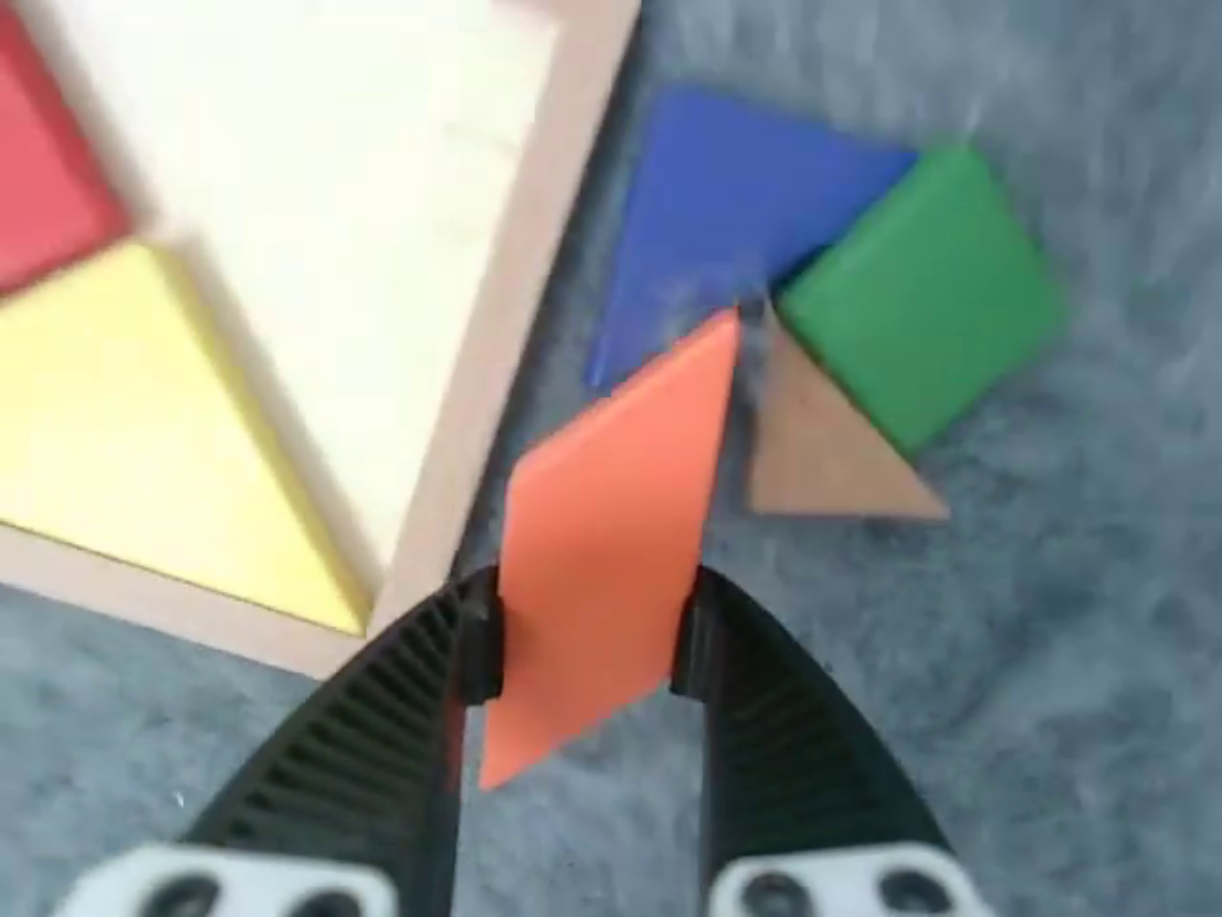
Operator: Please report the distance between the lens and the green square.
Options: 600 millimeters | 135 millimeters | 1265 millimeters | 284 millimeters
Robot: 135 millimeters
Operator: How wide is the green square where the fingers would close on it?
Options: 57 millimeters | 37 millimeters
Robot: 37 millimeters
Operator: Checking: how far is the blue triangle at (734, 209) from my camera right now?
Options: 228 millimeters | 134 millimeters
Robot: 134 millimeters
